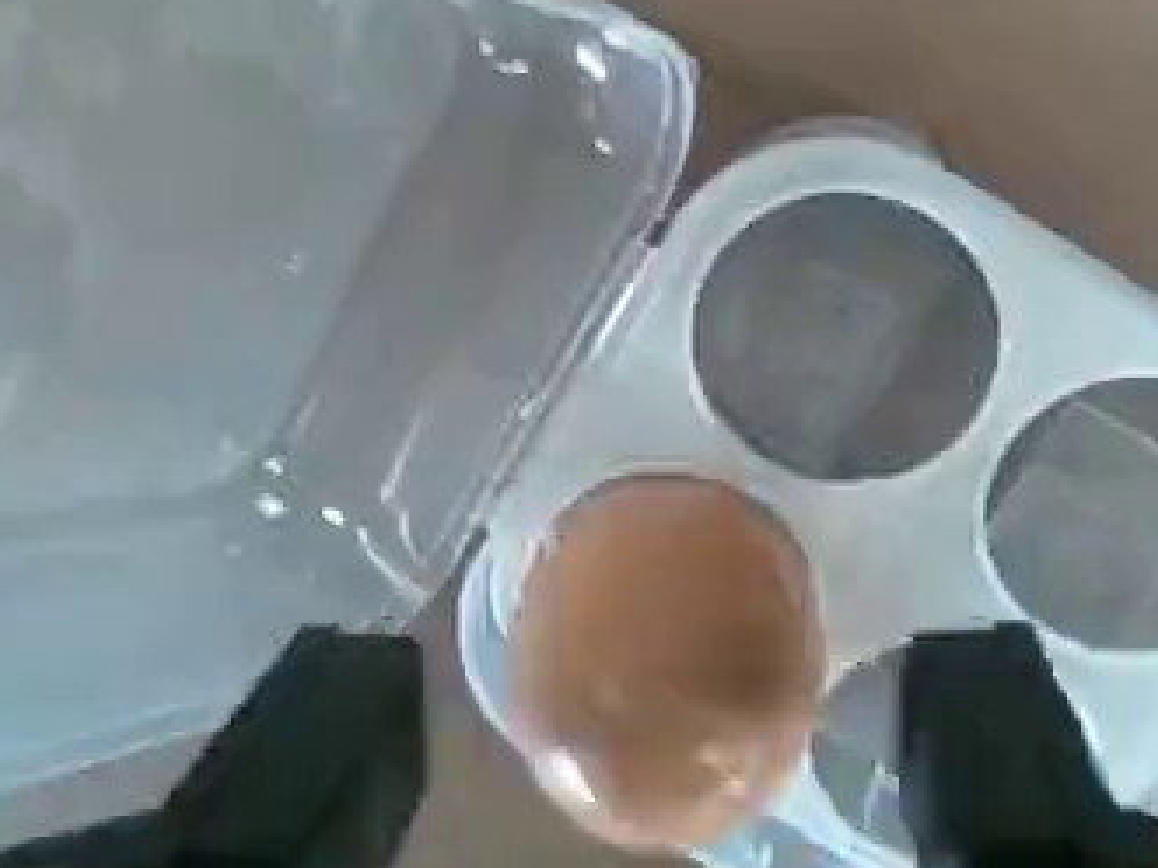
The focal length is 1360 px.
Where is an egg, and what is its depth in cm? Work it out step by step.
Location: (662, 631)
Opposite edges: (668, 477), (668, 848)
Size in the image = 848 - 477 = 371 px
Physical size ≈ 4.6 cm
Distance from the camera = focal length × physical size / size in the image = 1360 × 4.6 / 371 = 16.9 cm
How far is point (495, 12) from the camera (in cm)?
14.9
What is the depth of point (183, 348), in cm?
16.1
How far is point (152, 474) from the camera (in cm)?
16.8
